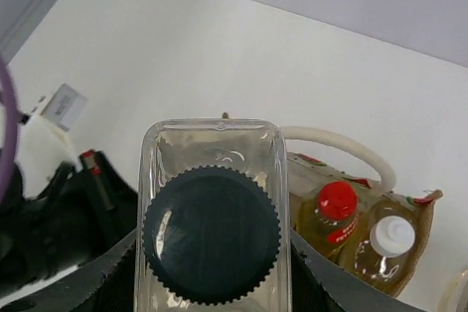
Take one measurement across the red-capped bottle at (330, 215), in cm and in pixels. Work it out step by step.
Actual size ~ 4.7 cm
Edge pixels: (305, 200), (353, 230)
Apparent size = sqrt((353 - 305)**2 + (230 - 200)**2) = 57 px
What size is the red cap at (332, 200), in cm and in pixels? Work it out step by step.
Actual size ~ 3.0 cm
Edge pixels: (317, 200), (357, 200)
Apparent size = 357 - 317 = 40 px
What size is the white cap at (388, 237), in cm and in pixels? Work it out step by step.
Actual size ~ 3.5 cm
Edge pixels: (372, 246), (412, 226)
Apparent size = sqrt((412 - 372)**2 + (246 - 226)**2) = 45 px
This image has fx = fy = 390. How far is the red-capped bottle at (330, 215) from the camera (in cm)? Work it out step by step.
Distance = focal length * actual size / apparent size = 390 * 4.7 / 57 = 32.2 cm
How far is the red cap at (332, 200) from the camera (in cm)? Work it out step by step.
Distance = focal length * actual size / apparent size = 390 * 3.0 / 40 = 29.2 cm
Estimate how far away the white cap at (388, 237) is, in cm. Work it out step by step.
Distance = focal length * actual size / apparent size = 390 * 3.5 / 45 = 30.3 cm
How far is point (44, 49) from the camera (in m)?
0.635
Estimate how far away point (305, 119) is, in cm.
54.7
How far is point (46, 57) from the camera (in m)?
0.628
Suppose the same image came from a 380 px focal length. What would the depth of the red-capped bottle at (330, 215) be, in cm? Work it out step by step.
Distance = focal length * actual size / apparent size = 380 * 4.7 / 57 = 31.3 cm
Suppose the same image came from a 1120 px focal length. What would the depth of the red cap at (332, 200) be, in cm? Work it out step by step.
Distance = focal length * actual size / apparent size = 1120 * 3.0 / 40 = 84.0 cm
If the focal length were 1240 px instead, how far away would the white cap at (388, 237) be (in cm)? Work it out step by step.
Distance = focal length * actual size / apparent size = 1240 * 3.5 / 45 = 96.4 cm
